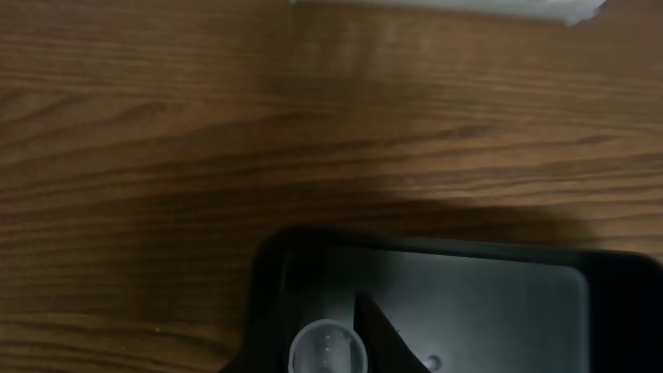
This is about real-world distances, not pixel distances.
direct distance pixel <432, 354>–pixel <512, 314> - 4.9 cm
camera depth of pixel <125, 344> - 17.8 cm
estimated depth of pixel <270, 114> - 19.8 cm
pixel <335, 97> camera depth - 20.0 cm
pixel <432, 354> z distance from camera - 17.8 cm
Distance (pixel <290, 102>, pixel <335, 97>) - 2.7 cm
